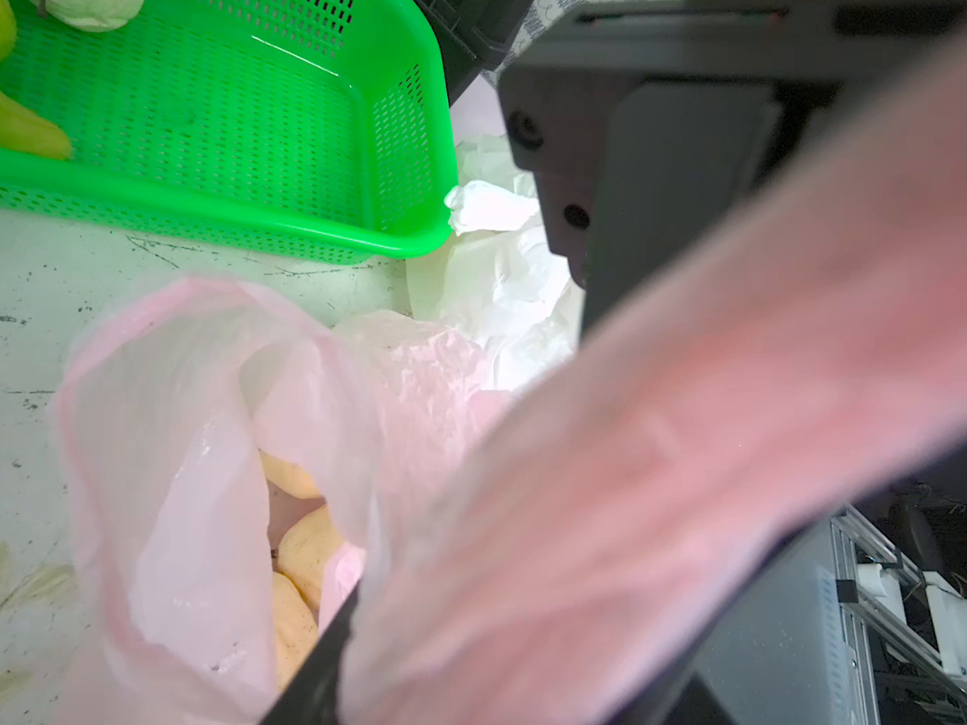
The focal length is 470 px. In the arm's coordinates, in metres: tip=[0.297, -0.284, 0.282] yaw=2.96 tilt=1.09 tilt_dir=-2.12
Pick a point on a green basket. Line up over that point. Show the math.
Green basket: at (251, 117)
Spot straight below the gripper: (249, 592)
Error right in the image ~ -0.077 m
Error up in the image ~ 0.331 m
Image right, in the arm's axes = (cos(yaw), sin(yaw)) = (cos(2.96), sin(2.96)) = (-0.984, 0.181)
Image up, in the arm's axes = (-sin(yaw), cos(yaw)) = (-0.181, -0.984)
Move = error right * image right + error up * image up = -0.077 * (-0.984, 0.181) + 0.331 * (-0.181, -0.984) = (0.016, -0.340) m
Goal = tip + move = (0.297, -0.284) + (0.016, -0.340) = (0.313, -0.624) m
Distance to move = sqrt(0.016**2 + (-0.340)**2) = 0.340 m
Lined up before moving (within 0.02 m)? 0.340 >= 0.02, so no
